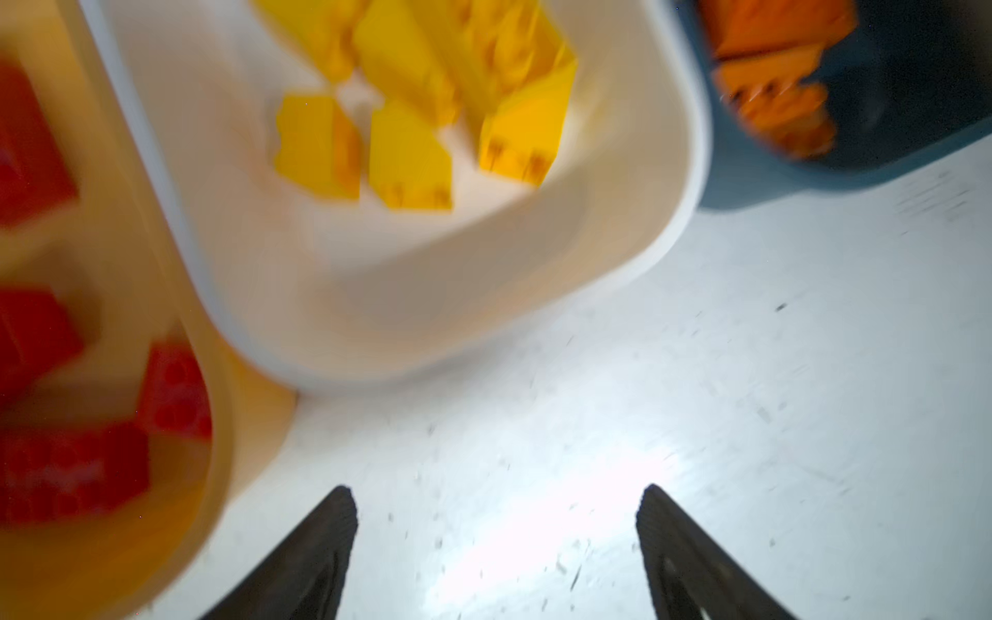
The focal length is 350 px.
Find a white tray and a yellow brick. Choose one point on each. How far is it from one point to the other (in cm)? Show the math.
White tray: at (346, 293), depth ≈ 16.2 cm
Yellow brick: at (408, 158), depth ≈ 13.6 cm
Offset across the image ≈ 6.0 cm
Depth offset = 16.2 − 13.6 = 2.6 cm
Straight-line distance = √(offset across the image² + depth offset²) = √(6.0² + 2.6²) = 6.5 cm
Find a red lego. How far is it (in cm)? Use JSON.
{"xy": [173, 403], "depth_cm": 13.6}
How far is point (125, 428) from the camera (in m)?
0.14
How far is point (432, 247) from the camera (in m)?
0.17
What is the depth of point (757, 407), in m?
0.18
